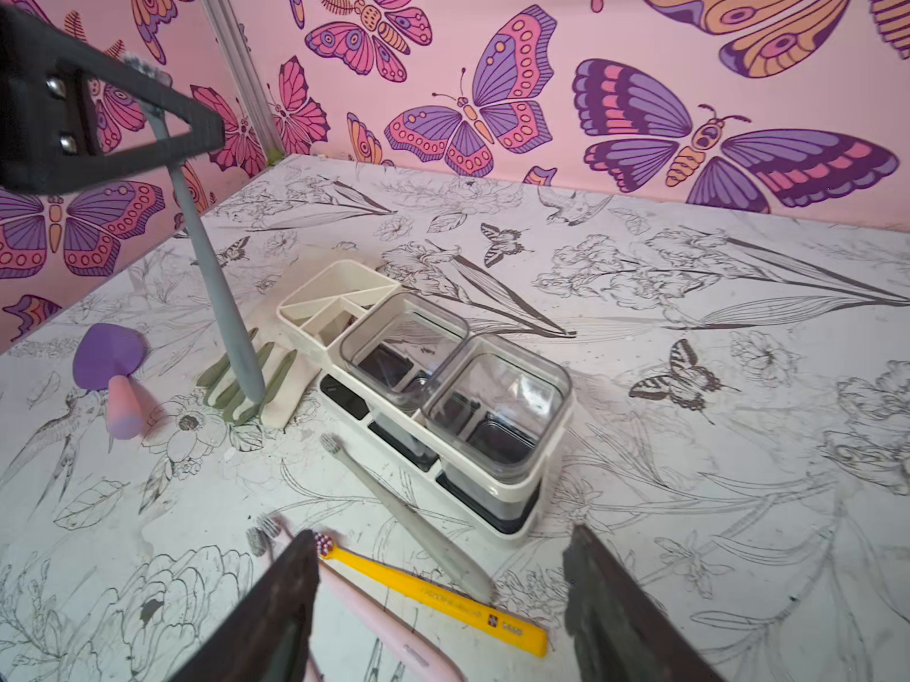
> How far sideways must you move the gripper to be aligned with the pale grey toothbrush seen at (464, 572)?
Right by 1.5 cm.
> Alignment to the yellow toothbrush seen at (506, 628), two components please: lateral and vertical.
A) left by 4.0 cm; down by 17.7 cm
B) left by 4.0 cm; up by 17.7 cm
C) right by 4.0 cm; down by 17.7 cm
D) right by 4.0 cm; up by 17.7 cm
C
> Where do I need to move, side to side and up and down, to be pointing at the pink toothbrush seen at (403, 642)?
A) right by 2.6 cm; up by 19.2 cm
B) left by 2.6 cm; up by 19.2 cm
C) left by 2.6 cm; down by 19.2 cm
D) right by 2.6 cm; down by 19.2 cm
C
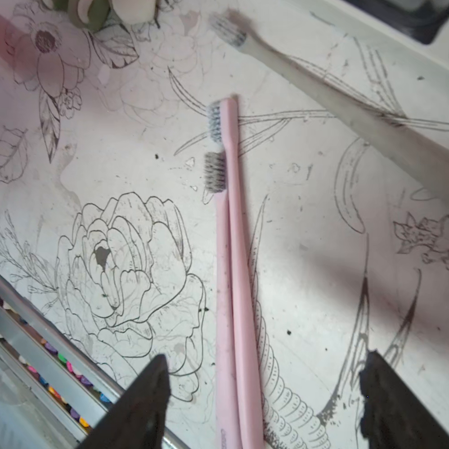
> How far sideways must you move the gripper to be aligned with the pink toothbrush seen at (223, 110)?
A) right by 2.3 cm
B) left by 2.3 cm
B
